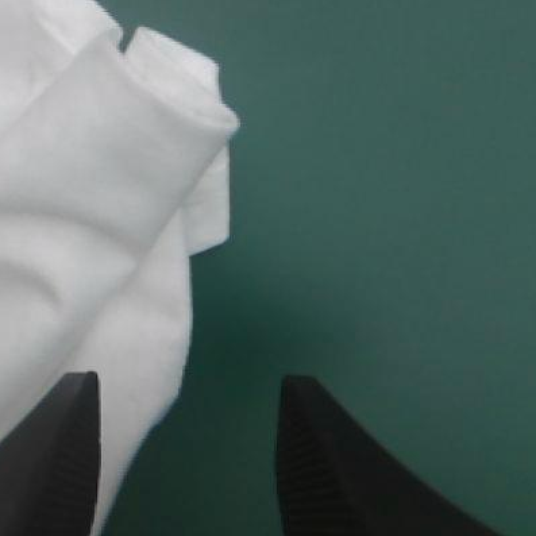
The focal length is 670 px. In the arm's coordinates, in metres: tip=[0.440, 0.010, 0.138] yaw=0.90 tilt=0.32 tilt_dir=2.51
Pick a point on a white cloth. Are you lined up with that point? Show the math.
White cloth: at (34, 157)
Going straight down, the gripper lands at: (187, 361)
Offset right in the image: about -0.039 m
Offset up in the image: about 0.051 m
Image right, in the arm's axes = (cos(yaw), sin(yaw)) = (cos(0.90), sin(0.90)) = (0.622, 0.783)
Image up, in the arm's axes = (-sin(yaw), cos(yaw)) = (-0.783, 0.622)
Move = offset right * image right + offset up * image up = -0.039 * (0.622, 0.783) + 0.051 * (-0.783, 0.622) = (-0.064, 0.001) m
Target = tip + move = (0.440, 0.010) + (-0.064, 0.001) = (0.376, 0.011) m
Length of the move = sqrt((-0.064)^2 + 0.001^2) = 0.064 m
Lined up (within 0.02 m)? 0.064 >= 0.02, so no
